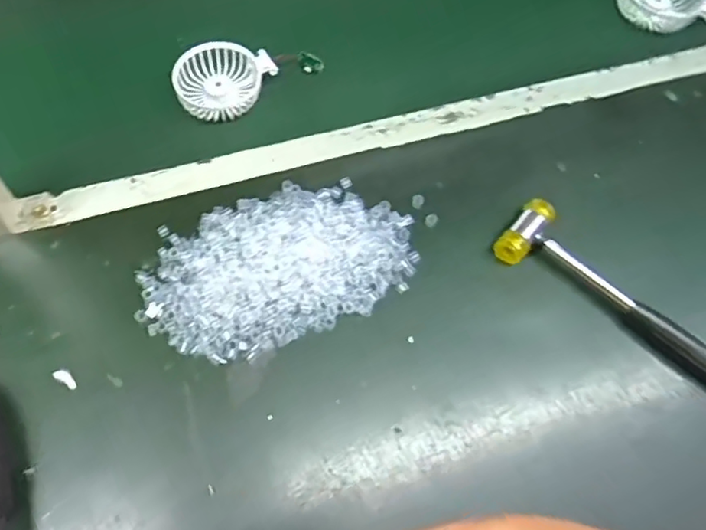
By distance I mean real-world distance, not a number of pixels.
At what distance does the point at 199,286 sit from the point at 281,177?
4.95 inches

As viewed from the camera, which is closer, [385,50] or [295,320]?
[295,320]

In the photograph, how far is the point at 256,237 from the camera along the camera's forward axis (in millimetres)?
498

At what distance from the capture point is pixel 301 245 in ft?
1.63

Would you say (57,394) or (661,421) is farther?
(661,421)

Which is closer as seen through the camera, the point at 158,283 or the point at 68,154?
the point at 158,283

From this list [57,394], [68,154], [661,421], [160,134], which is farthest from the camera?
[160,134]

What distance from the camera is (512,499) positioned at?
53.3 cm

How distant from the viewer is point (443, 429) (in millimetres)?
474

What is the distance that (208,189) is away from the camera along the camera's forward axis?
1.733ft

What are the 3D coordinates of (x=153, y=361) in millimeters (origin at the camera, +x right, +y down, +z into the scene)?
(-158, 74, 460)

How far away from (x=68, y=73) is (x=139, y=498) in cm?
65.9

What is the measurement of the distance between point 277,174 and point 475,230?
0.19 m

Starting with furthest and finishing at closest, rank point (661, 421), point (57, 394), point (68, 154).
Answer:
point (68, 154)
point (661, 421)
point (57, 394)

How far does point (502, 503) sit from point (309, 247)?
0.26 m

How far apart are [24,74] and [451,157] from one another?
24.66 inches

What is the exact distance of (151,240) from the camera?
50.2 cm

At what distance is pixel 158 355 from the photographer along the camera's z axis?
462mm

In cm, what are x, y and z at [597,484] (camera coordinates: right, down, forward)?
(18.8, 16.8, 51.8)

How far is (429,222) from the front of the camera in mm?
537

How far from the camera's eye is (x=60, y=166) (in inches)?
34.16

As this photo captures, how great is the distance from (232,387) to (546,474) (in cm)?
26.6

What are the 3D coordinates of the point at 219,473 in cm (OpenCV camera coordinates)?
(-10.1, 15.1, 45.0)
